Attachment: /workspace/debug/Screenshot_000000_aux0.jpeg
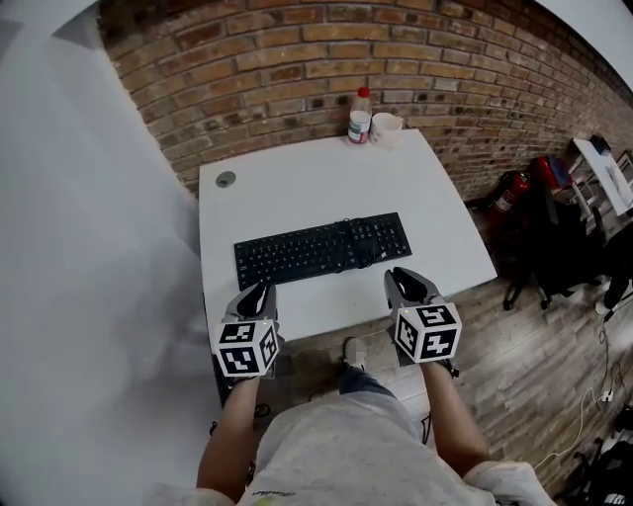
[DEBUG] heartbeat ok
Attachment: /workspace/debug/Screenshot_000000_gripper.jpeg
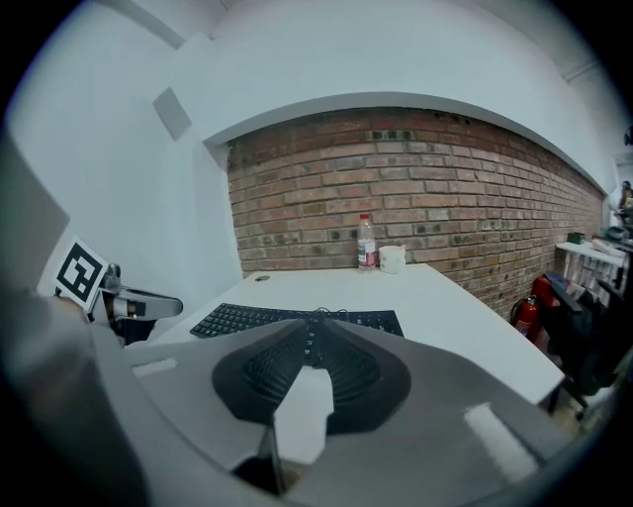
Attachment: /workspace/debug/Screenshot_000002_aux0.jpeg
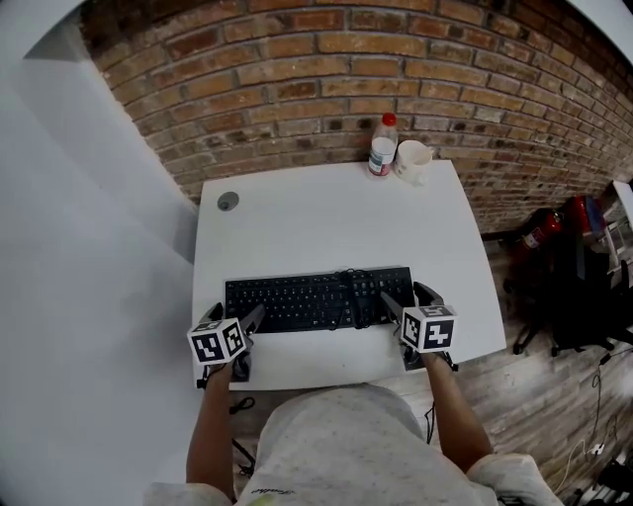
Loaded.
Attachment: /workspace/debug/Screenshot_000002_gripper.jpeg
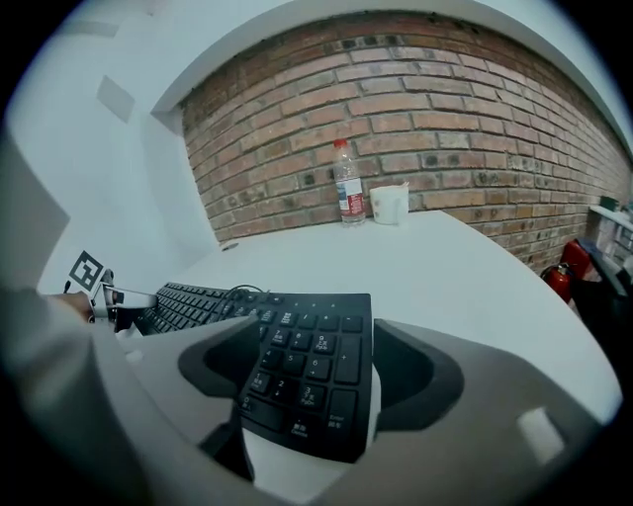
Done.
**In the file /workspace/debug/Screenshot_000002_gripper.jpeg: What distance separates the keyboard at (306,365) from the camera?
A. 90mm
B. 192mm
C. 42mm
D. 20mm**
A

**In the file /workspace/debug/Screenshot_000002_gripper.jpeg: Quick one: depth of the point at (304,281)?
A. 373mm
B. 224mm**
B

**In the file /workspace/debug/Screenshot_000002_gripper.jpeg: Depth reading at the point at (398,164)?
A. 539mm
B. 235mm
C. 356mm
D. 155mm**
C

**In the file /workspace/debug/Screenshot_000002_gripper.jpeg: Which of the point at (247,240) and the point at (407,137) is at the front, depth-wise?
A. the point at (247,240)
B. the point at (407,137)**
B

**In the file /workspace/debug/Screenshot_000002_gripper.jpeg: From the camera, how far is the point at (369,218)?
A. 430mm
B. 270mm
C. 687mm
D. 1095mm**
A

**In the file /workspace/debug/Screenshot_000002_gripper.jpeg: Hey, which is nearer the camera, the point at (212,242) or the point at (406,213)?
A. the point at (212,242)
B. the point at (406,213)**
B

